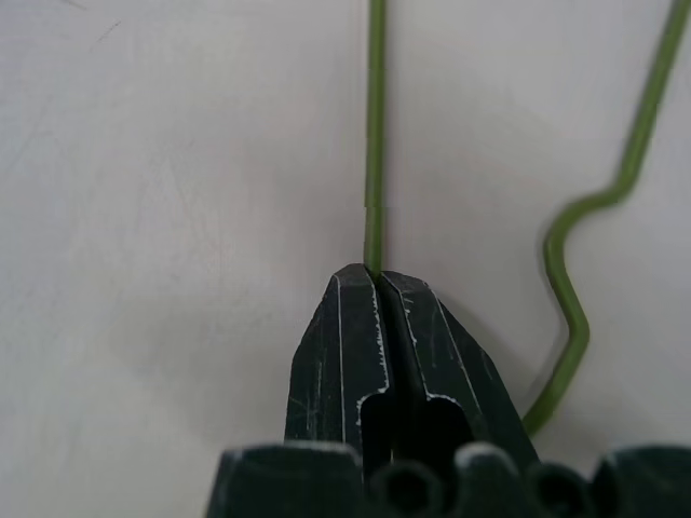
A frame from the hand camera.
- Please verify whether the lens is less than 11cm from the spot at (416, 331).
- yes
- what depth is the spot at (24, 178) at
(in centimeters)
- 11cm.
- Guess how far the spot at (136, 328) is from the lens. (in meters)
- The camera is 0.11m from the spot at (136, 328).
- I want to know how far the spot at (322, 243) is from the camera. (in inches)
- The depth is 4in.
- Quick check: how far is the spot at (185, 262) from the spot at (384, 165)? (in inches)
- Around 2in, point to point.
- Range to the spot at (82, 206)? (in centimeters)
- I'd say 11cm.
